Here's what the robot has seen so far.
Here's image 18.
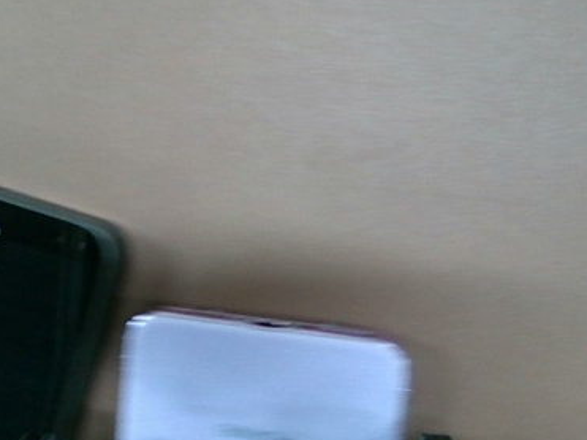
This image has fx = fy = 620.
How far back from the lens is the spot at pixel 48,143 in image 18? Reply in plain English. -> The depth of the spot at pixel 48,143 in image 18 is 17.5 centimeters.
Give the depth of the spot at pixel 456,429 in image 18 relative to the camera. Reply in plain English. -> The spot at pixel 456,429 in image 18 lies at roughly 17.5 centimeters from the camera.
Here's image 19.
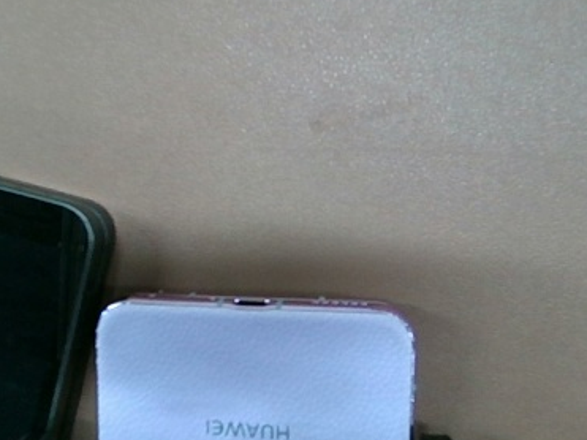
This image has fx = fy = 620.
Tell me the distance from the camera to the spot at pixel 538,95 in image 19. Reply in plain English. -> The spot at pixel 538,95 in image 19 is at a depth of 14.7 centimeters.
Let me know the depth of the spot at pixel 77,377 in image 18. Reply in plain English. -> The spot at pixel 77,377 in image 18 sits 16.6 centimeters from the camera.
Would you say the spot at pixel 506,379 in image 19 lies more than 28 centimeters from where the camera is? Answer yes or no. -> no
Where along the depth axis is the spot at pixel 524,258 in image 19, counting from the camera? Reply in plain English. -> The spot at pixel 524,258 in image 19 is at a depth of 15.0 centimeters.
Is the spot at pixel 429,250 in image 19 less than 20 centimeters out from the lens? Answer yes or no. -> yes
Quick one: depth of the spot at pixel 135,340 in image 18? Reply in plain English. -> The distance between the camera and the spot at pixel 135,340 in image 18 comes out to 16.0 centimeters.
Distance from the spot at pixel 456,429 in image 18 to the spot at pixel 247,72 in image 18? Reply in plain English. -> In the real scene, the spot at pixel 247,72 in image 18 and the spot at pixel 456,429 in image 18 are separated by 11.7 centimeters, point to point.
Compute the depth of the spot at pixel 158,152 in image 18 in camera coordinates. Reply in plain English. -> Relative to the camera, the spot at pixel 158,152 in image 18 sits at a depth of 17.3 centimeters.
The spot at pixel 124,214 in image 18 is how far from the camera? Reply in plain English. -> The camera sees the spot at pixel 124,214 in image 18 at a depth of 17.6 centimeters.
